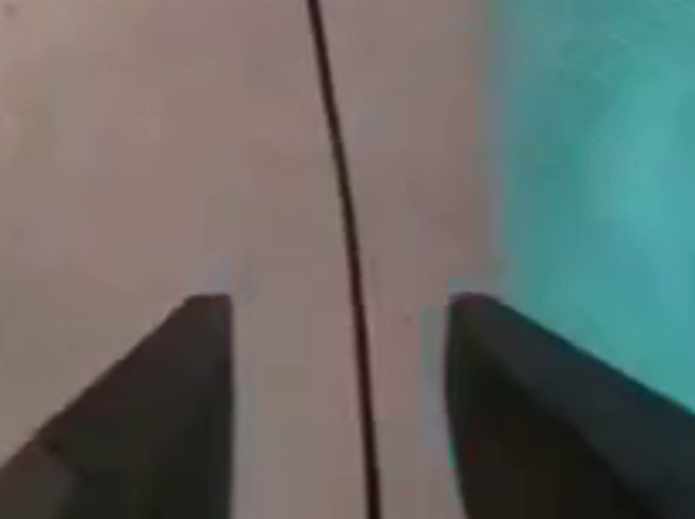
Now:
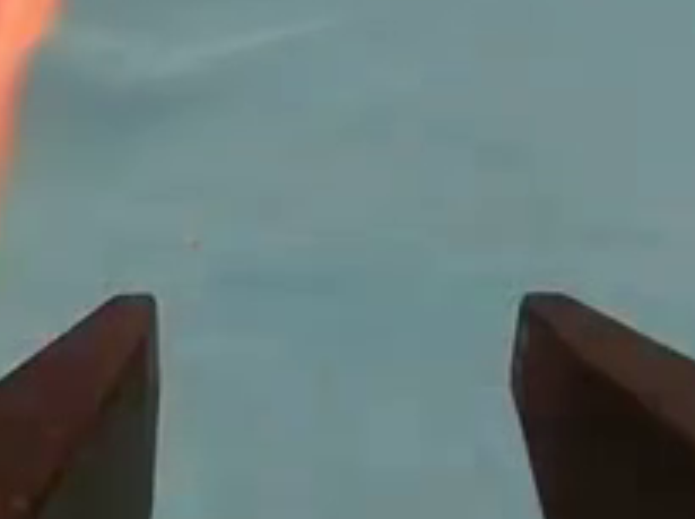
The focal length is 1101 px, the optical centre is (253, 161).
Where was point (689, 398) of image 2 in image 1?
on the gripper
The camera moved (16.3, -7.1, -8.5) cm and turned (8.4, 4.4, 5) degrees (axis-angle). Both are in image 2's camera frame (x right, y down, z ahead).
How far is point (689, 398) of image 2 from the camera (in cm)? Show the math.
Match in image 1: it moves with the camera, so can't triangulate
Depth ≈ 8.0 cm
